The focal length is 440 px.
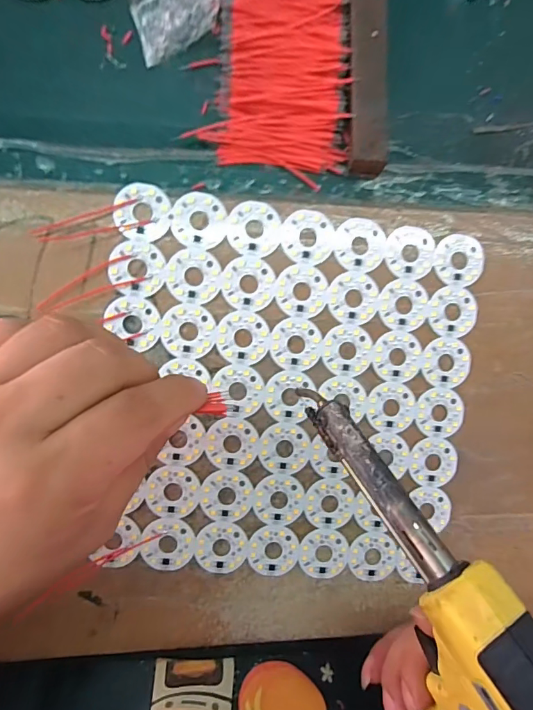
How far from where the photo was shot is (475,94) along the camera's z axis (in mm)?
280

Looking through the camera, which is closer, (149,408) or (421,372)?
(149,408)

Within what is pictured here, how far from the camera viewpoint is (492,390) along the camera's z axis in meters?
0.27

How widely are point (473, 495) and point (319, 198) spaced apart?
20.2 cm

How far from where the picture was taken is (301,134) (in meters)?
0.27

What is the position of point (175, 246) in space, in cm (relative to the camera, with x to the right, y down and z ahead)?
(-5.0, -5.8, 26.1)

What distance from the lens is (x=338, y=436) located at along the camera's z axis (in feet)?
0.62

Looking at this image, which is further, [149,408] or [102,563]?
[102,563]

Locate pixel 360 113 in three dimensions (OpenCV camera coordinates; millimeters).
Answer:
(53, -131, 259)

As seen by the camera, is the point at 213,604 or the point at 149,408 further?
the point at 213,604

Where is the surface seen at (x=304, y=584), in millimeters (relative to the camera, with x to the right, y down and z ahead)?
(23, 140, 255)

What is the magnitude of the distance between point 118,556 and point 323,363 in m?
0.16

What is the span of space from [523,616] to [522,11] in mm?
337

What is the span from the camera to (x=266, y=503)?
0.26 meters

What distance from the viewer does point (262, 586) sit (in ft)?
0.83

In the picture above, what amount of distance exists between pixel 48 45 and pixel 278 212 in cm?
15.0

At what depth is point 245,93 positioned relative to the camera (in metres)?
0.26

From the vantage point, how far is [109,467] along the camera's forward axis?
0.498 feet

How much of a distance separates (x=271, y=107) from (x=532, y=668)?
0.29 meters

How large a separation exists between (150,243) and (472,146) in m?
0.20

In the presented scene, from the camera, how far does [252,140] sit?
26.6cm
